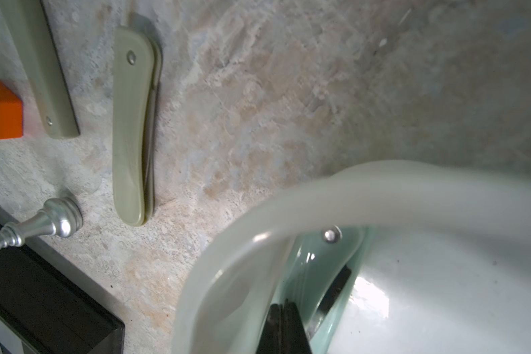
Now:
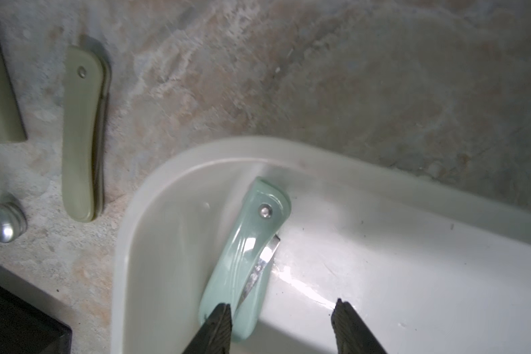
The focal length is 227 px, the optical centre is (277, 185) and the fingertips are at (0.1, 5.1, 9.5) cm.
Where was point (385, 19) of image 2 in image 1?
out of view
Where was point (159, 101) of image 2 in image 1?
[217, 91]
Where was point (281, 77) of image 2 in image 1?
[386, 52]
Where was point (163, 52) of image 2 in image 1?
[223, 28]
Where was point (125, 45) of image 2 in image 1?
[179, 22]
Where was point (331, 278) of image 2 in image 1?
[432, 328]
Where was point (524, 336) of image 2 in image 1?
out of view
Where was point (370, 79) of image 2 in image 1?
out of view
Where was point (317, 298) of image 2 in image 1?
[408, 345]
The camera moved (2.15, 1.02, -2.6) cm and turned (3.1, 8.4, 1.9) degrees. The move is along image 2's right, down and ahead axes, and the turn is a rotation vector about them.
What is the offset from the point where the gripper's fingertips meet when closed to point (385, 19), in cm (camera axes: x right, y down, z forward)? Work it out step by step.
Match in image 1: out of view, so can't triangulate
Depth ≈ 9.4 cm
Right of the camera ≈ 4.5 cm
Down from the camera ≈ -6.4 cm
From the fingertips = (right, down, depth) - fingertips = (4.5, -6.4, 9.4) - (0.1, 5.1, 9.5) = (4.4, -11.5, -0.1) cm
Would closing now pinch that exact spot? no
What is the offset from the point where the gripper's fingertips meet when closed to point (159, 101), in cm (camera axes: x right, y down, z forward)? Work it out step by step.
Match in image 1: (217, 91)
Lens distortion: small
Corrected for the turn = (217, 91) rotated by (-3.1, -8.4, -1.9) degrees = (178, 103)
Shift in x = 178 - 159 = 19 px
Pixels from centre = 178 - 277 = -99 px
Depth = (focal length * move right - pixels from centre * move ahead) / shift = (227 * 2.15 - (-99) * (-2.6)) / 19 = (488.05 - 257.4) / 19 = 230.65 / 19 = 12.1 cm
Right of the camera ≈ -6.2 cm
Down from the camera ≈ -4.2 cm
From the fingertips = (right, down, depth) - fingertips = (-6.2, -4.2, 12.1) - (0.1, 5.1, 9.5) = (-6.3, -9.3, 2.6) cm
Would closing now pinch that exact spot? no
